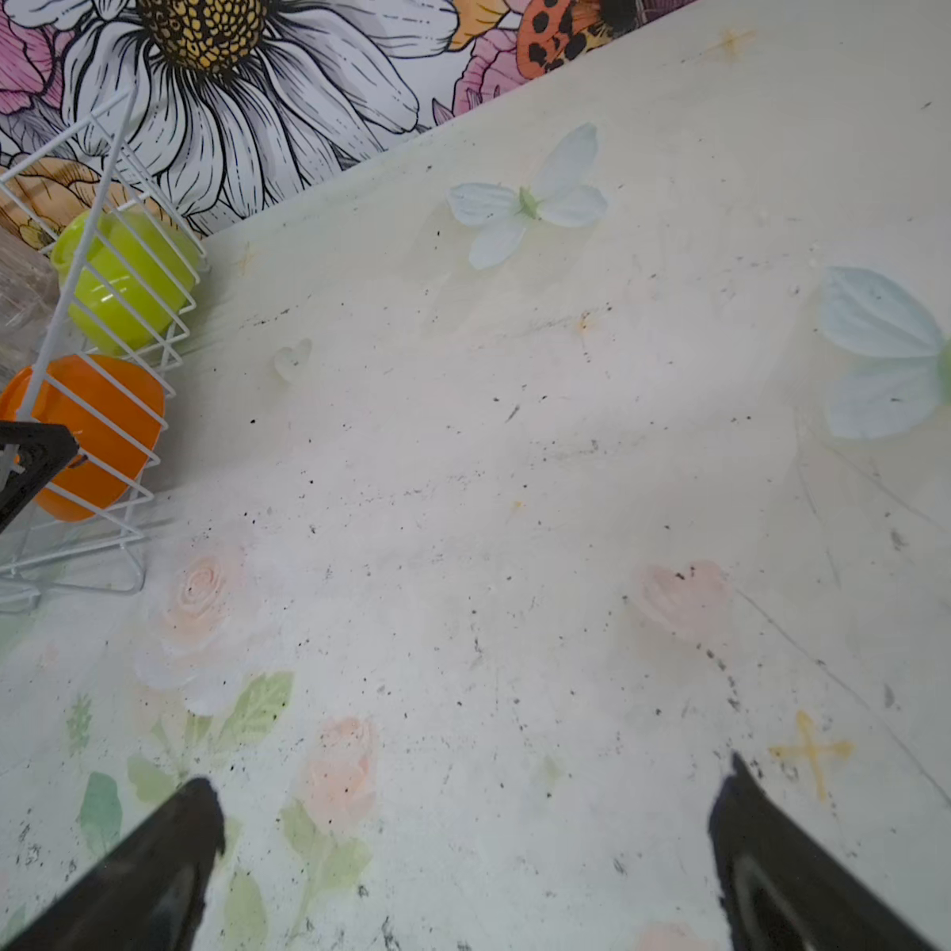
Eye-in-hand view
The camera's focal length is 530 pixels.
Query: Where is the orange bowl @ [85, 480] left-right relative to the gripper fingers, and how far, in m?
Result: 0.235 m to the left, more or less.
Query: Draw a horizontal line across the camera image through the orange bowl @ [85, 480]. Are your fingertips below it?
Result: Yes.
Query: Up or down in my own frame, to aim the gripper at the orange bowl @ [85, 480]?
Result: You'd move down.
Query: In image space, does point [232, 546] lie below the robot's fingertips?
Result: No.
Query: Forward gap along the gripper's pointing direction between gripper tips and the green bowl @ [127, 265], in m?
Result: Approx. 0.360 m.
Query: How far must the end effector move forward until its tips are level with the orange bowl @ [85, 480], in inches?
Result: 9.8 in from the fingertips.
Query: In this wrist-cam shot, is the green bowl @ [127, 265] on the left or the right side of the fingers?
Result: My answer: left.
